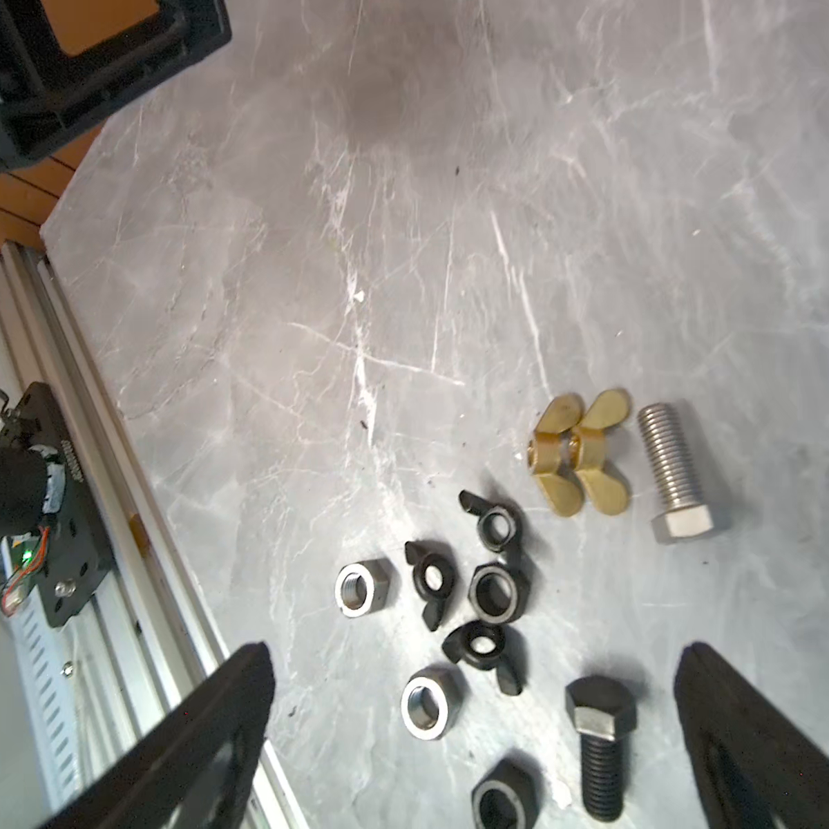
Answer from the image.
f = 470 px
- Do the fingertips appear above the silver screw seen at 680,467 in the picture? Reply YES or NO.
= NO
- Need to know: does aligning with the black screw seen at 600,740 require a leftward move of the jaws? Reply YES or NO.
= NO
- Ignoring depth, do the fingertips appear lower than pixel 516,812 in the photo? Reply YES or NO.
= NO
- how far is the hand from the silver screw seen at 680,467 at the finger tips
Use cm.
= 11.8
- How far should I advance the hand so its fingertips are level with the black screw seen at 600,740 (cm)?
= 3.8
